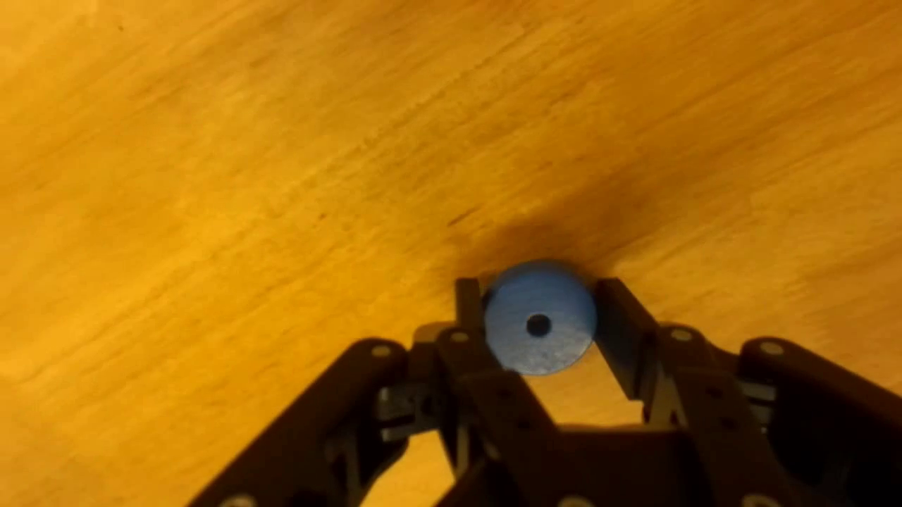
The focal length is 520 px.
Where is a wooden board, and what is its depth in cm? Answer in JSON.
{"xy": [283, 159], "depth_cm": 17.3}
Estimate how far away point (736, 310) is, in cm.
17.0
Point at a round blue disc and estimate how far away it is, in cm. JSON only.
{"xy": [540, 303], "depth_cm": 16.0}
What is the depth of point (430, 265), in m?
0.18
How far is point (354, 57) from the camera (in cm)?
16.1
